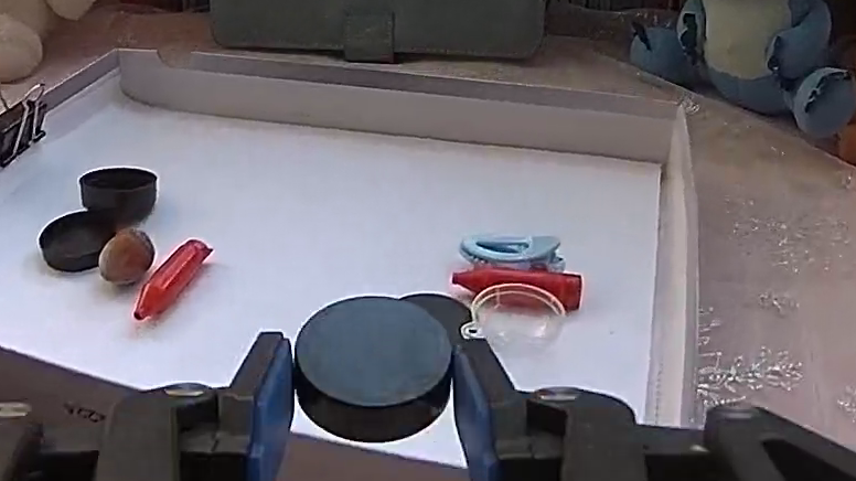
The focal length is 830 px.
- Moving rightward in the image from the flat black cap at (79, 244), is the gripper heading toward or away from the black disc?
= toward
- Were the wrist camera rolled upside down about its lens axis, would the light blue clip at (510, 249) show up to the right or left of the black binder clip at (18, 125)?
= left
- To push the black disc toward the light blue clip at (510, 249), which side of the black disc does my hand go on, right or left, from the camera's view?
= left
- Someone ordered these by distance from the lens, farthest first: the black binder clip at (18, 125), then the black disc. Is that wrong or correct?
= correct
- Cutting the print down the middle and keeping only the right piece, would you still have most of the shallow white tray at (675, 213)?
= yes
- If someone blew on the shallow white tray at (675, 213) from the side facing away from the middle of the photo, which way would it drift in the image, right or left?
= left
